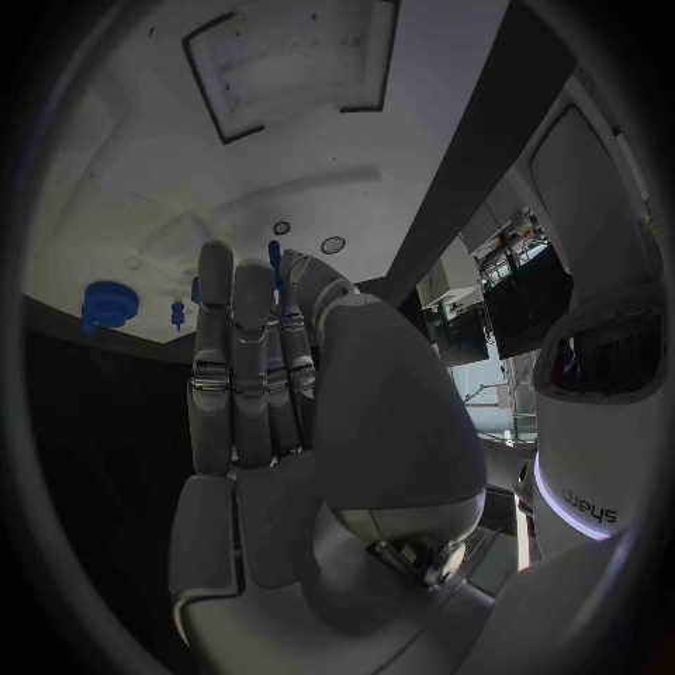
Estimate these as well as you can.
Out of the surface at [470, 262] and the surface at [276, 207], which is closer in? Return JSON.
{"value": "surface at [276, 207]"}

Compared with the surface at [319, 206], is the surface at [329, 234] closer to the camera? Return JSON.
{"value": false}

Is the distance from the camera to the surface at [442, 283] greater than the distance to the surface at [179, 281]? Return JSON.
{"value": true}

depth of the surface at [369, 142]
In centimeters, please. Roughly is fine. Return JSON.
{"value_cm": 9}

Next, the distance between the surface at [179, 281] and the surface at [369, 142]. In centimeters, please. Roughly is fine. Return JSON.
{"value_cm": 17}

